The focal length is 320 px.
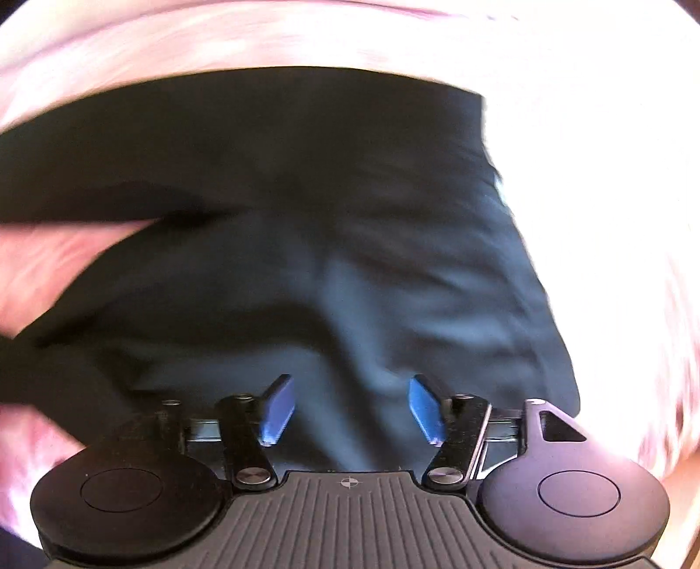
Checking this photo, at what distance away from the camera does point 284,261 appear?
243mm

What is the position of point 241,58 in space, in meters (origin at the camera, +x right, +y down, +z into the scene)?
(-0.136, -0.325, 0.335)

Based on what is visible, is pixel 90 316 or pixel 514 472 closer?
pixel 514 472

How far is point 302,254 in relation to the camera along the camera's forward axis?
24.5 centimetres

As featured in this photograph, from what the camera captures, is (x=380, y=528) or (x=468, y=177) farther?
(x=468, y=177)

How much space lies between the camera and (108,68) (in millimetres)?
304

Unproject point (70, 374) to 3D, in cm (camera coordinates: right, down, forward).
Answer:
(-23.1, 6.1, 20.2)

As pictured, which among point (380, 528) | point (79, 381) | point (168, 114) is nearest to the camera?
point (380, 528)

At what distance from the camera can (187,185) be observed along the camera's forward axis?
0.838 ft

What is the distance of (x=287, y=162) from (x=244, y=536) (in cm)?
28.2

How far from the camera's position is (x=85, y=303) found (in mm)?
215

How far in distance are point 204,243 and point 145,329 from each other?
83mm

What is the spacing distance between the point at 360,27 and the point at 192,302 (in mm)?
494

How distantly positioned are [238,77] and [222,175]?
0.172 metres

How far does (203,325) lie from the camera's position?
228 millimetres

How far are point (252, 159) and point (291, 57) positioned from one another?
21.5 cm

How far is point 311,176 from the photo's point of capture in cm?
26.4

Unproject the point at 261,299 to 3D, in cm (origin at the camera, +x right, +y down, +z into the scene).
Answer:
(-5.9, -0.2, 23.4)

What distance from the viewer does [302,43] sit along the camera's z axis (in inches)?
14.26

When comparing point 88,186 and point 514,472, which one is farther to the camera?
point 88,186

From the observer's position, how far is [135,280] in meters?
0.227

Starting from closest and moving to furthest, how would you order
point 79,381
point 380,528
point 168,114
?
point 380,528, point 79,381, point 168,114

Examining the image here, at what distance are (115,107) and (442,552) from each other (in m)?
0.485
